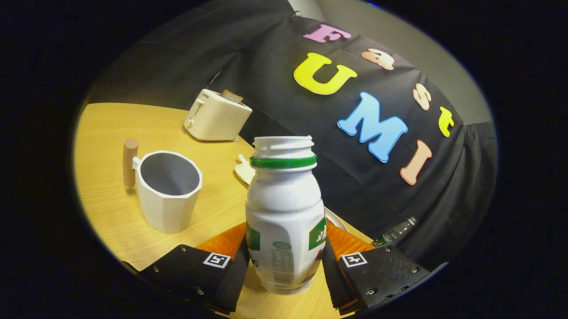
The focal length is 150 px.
In the actual world, the cream toaster at (216, 116) is how far from the white plastic bottle at (284, 208)? I need it in mm. No need to be exact.
Answer: 460
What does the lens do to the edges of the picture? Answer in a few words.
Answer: Fisheye view with black corners
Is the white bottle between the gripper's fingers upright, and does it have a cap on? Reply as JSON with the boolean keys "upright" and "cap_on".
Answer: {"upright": true, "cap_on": false}
Give the depth of the point at (306, 142) relative to the camera. I need it in mm. No need to be exact.
Answer: 89
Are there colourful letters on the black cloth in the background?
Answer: Yes, there are colourful letters on the black cloth.
Tell me how far into the scene the cream toaster at (216, 116) sits, measured from the camera. I need it in mm. No need to be exact.
Answer: 414
